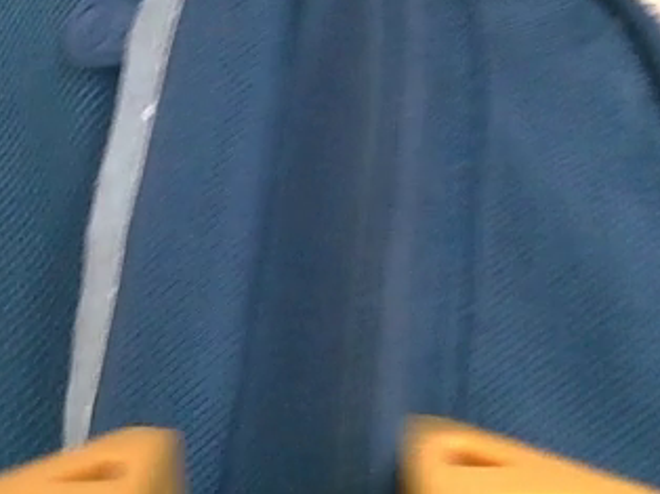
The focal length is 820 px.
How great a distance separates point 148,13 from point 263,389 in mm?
64

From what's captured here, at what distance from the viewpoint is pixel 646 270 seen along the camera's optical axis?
0.116 meters

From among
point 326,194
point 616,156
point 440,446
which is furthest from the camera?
point 616,156

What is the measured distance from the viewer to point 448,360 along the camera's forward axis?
10.0 cm

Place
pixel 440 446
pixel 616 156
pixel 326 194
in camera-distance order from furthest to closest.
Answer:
pixel 616 156, pixel 326 194, pixel 440 446

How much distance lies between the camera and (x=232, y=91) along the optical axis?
0.389 ft

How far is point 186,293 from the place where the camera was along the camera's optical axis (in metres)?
0.110

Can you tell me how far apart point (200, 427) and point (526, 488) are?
0.140 feet

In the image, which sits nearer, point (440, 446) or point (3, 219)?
point (440, 446)

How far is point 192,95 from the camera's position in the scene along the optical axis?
11.9 centimetres

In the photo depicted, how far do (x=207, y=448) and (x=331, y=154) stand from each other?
4.0 centimetres

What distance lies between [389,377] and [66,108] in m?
0.075

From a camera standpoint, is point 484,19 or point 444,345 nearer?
point 444,345

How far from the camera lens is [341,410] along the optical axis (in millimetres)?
94

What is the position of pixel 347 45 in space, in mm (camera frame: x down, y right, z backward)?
(-28, 2, -113)

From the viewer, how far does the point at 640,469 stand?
10.5 centimetres

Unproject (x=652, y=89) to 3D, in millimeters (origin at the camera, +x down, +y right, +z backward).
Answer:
(-26, 52, -135)

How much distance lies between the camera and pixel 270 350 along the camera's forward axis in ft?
0.341

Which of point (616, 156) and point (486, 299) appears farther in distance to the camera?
point (616, 156)

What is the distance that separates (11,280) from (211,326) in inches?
1.59

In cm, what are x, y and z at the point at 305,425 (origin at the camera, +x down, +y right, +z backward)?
(2.0, -0.3, -9.6)

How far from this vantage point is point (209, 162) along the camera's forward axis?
0.378ft

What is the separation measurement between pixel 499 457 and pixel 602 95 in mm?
71
